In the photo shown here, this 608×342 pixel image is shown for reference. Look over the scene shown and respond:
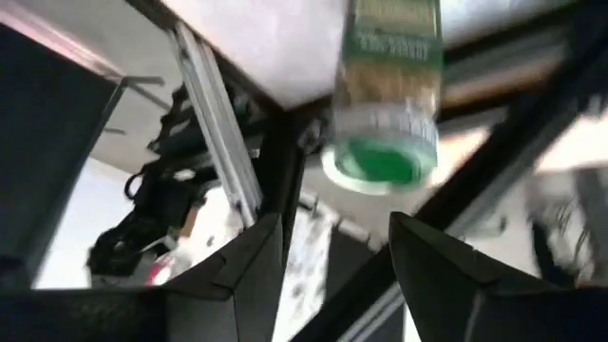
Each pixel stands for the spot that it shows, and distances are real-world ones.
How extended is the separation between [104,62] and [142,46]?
328 millimetres

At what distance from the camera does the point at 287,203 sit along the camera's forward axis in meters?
0.244

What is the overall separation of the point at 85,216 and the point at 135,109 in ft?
4.949

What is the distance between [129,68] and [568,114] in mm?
1879

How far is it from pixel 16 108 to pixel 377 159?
1.818 meters

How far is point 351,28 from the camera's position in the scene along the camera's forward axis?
132mm

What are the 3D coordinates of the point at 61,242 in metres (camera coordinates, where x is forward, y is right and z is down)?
(2.690, -2.207, 0.626)

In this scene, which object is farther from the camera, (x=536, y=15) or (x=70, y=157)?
(x=70, y=157)

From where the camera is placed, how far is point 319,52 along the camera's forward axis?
0.216 m

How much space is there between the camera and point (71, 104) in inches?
58.37

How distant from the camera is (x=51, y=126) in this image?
1.407 m

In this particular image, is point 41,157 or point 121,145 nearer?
point 41,157

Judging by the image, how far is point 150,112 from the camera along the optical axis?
6.600 ft

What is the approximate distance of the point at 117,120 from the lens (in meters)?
2.195

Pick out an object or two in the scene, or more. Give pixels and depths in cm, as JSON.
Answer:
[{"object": "small green-lidded spice jar", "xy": [386, 90], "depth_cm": 11.8}]

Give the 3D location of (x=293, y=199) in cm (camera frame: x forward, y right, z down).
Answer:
(24.8, -1.5, 2.2)

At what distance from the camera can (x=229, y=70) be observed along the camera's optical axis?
9.67 inches

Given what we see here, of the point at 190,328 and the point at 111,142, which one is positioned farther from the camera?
the point at 111,142
